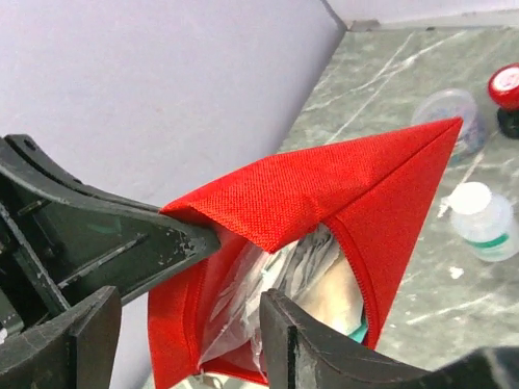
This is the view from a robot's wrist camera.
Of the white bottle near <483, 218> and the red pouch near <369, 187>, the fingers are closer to the red pouch.
